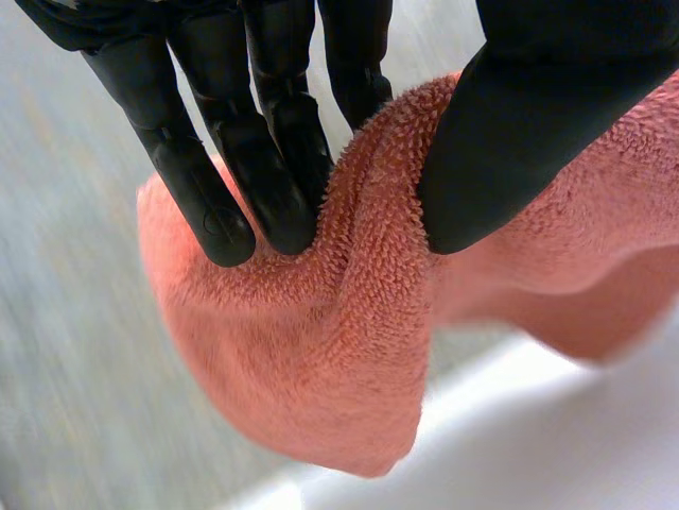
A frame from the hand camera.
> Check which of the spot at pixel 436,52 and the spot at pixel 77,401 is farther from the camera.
spot at pixel 436,52
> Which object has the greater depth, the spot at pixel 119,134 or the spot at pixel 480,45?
spot at pixel 480,45
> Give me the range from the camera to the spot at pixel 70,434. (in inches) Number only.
21.4
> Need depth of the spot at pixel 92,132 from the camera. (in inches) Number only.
22.8
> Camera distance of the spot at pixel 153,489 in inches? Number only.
22.1
